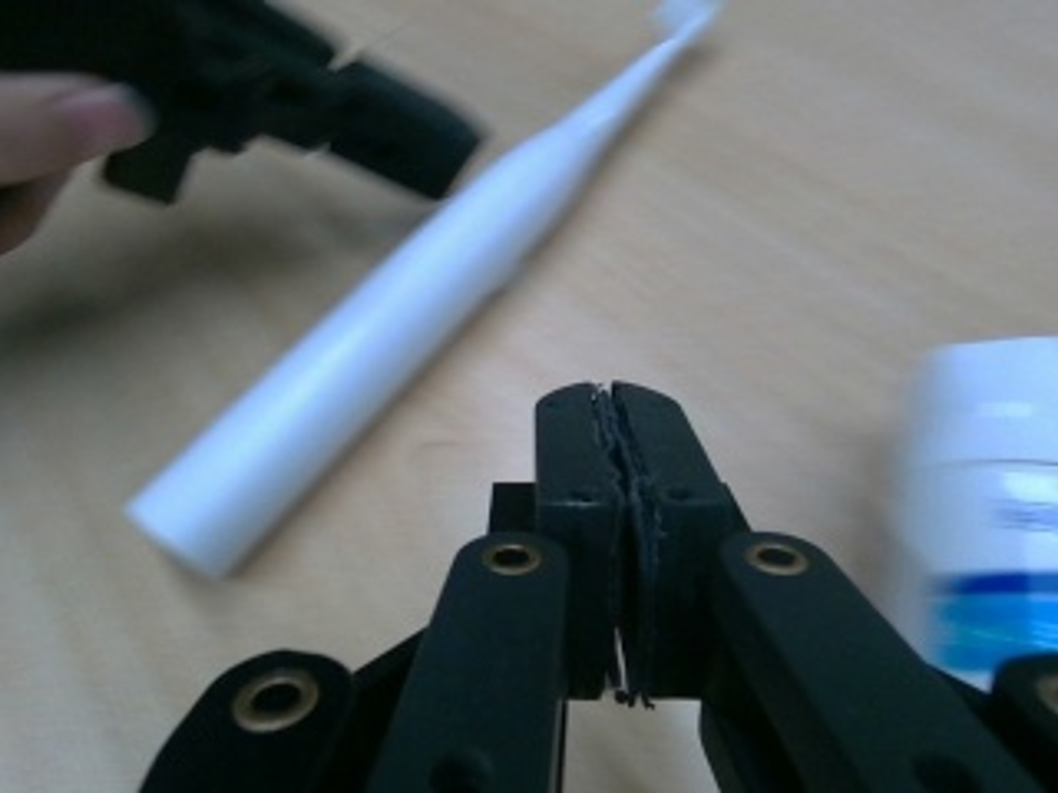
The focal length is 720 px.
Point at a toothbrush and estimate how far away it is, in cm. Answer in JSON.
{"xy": [405, 325], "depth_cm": 16.8}
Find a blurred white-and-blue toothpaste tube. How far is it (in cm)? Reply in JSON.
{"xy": [1056, 510], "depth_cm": 10.5}
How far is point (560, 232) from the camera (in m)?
0.203
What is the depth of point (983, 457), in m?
0.117
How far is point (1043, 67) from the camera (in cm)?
21.5
